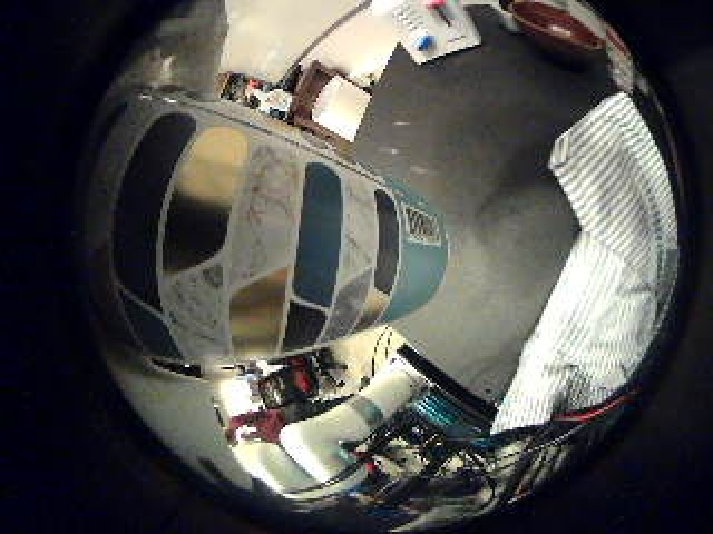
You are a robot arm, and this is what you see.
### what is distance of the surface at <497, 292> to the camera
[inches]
7.5

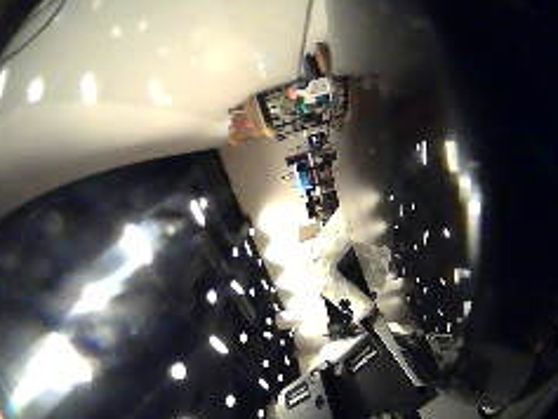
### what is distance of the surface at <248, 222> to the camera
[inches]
260.1

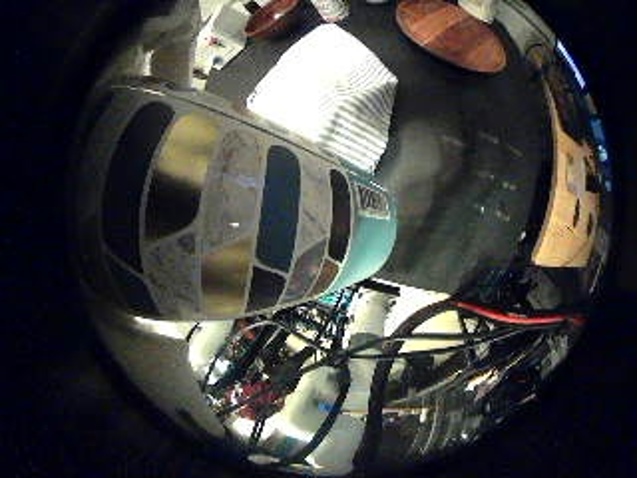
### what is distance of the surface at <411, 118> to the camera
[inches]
9.4

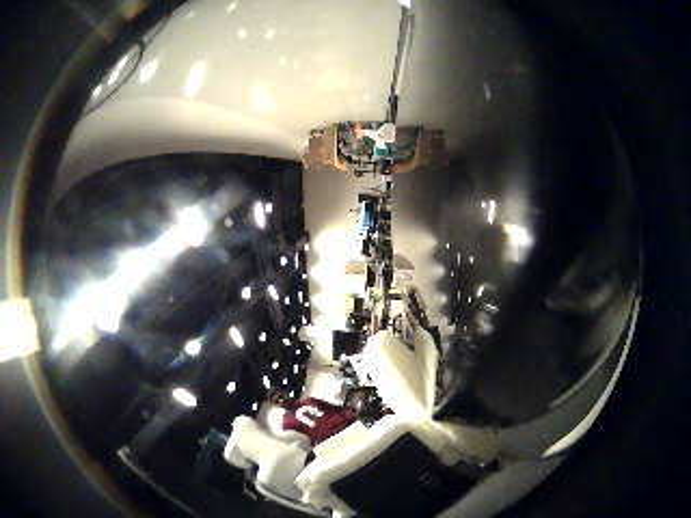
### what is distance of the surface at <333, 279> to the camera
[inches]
253.1

